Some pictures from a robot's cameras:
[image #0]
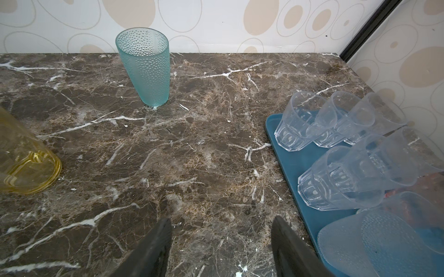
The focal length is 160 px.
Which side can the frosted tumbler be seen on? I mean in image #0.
left
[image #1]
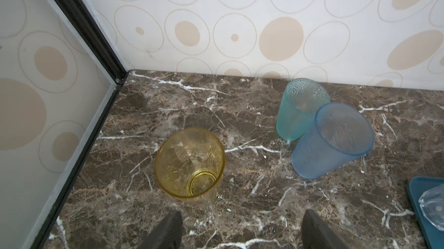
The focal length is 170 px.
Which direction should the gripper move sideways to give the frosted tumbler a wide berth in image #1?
left
